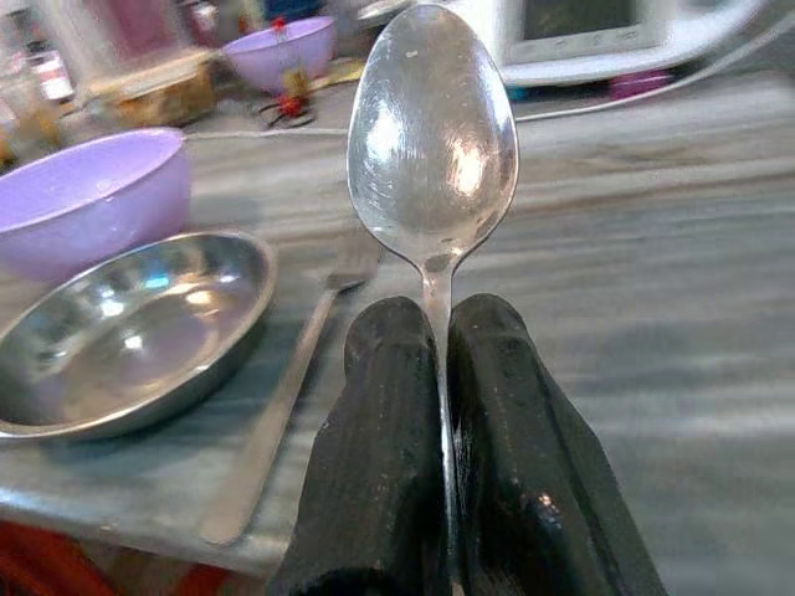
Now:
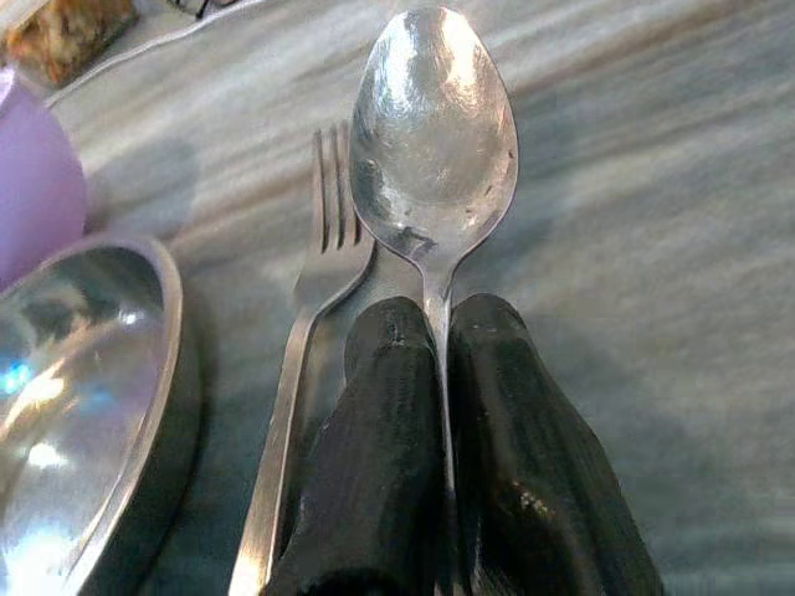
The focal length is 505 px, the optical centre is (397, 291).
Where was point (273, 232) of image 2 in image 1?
[313, 255]
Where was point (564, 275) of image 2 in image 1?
[453, 292]
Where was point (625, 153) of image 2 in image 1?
[492, 253]
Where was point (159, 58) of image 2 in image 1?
[234, 145]
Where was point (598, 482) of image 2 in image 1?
on the gripper
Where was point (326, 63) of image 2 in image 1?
hidden
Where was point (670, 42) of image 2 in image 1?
[524, 216]
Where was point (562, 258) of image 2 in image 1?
[454, 286]
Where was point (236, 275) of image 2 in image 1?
[287, 270]
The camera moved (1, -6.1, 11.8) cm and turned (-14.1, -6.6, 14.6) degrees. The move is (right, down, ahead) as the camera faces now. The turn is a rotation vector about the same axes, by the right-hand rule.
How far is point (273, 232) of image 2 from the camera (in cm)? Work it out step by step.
Same point in image 1: (313, 255)
Lens distortion: small
Corrected for the turn = (313, 255) rotated by (14.1, 6.6, -14.6) degrees = (347, 144)
Disparity in y = 144 − 232 = -88 px
Pixels from centre = 144 − 291 = -147 px
Depth = (focal length × move down − pixels from centre × move ahead) / disparity = (505 × (-6.1) − (-147) × 11.8) / (-88) = (-3080.5 − (-1734.6)) / (-88) = -1345.9 / (-88) = 15.3 cm
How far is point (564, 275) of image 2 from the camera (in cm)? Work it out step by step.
Same point in image 1: (453, 292)
Lens distortion: small
Corrected for the turn = (453, 292) rotated by (14.1, 6.6, -14.6) degrees = (498, 142)
Disparity in y = 142 − 275 = -133 px
Pixels from centre = 142 − 291 = -149 px
Depth = (focal length × move down − pixels from centre × move ahead) / disparity = (505 × (-6.1) − (-149) × 11.8) / (-133) = (-3080.5 − (-1758.2)) / (-133) = -1322.3 / (-133) = 9.9 cm
